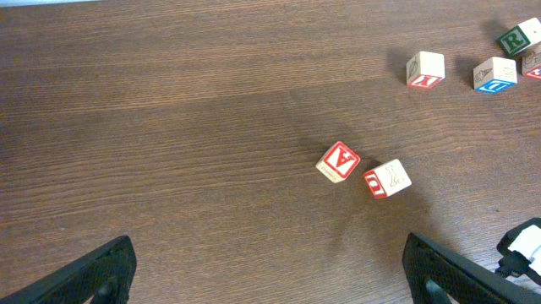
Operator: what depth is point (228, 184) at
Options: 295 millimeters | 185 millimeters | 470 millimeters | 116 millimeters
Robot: 295 millimeters
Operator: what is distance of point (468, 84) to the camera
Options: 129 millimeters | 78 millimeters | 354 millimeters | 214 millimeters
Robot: 354 millimeters
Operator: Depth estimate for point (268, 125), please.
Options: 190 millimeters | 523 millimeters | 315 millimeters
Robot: 315 millimeters
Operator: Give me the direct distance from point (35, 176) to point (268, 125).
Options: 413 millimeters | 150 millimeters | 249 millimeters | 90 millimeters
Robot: 249 millimeters
